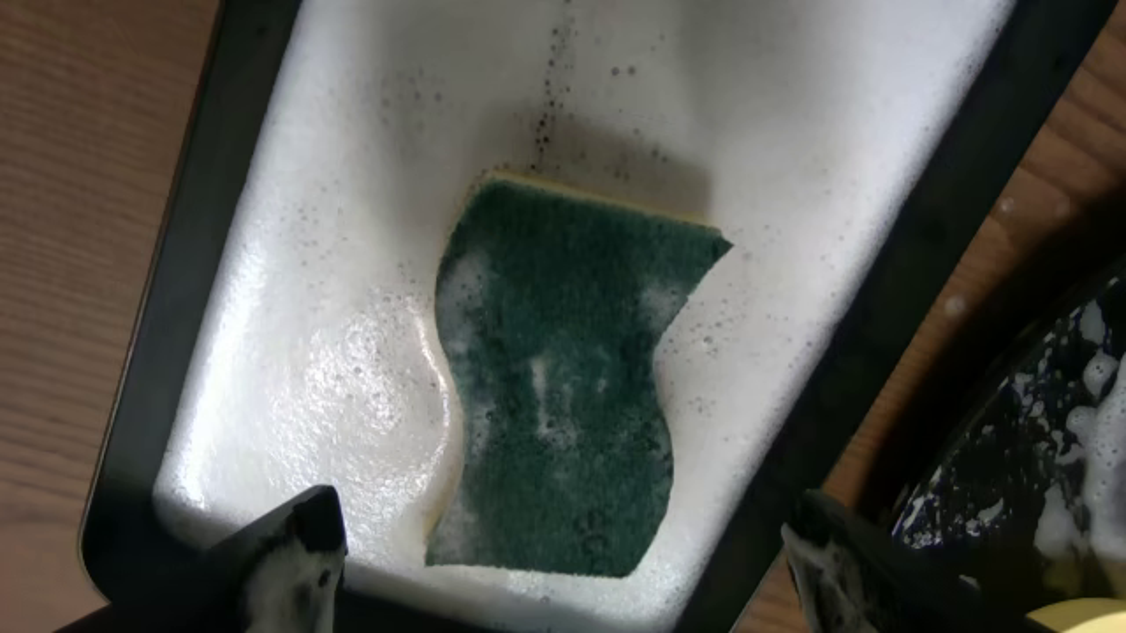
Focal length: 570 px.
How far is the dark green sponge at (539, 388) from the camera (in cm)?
16.8
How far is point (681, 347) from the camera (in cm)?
18.7
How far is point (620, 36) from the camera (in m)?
0.16
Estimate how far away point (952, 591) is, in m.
0.06
